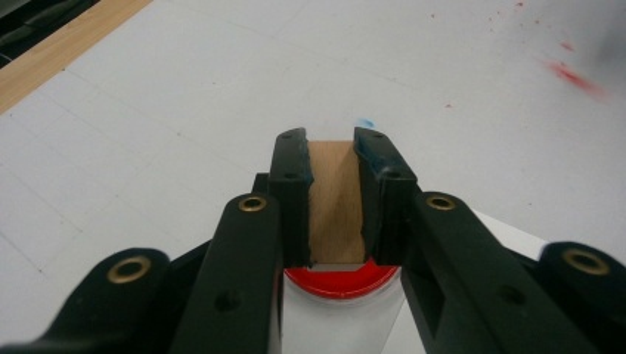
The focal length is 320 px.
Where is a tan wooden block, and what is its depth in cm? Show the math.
Location: (335, 199)
Edge pixels: (335, 140), (336, 264)
Apparent size = √((336 - 335)² + (264 - 140)²) = 124 px
Actual size ≈ 3.8 cm
Depth = focal length × actual size / apparent size = 320 × 3.8 / 124 = 9.8 cm
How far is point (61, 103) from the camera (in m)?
0.268
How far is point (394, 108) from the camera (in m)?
0.229
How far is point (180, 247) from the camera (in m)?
0.193
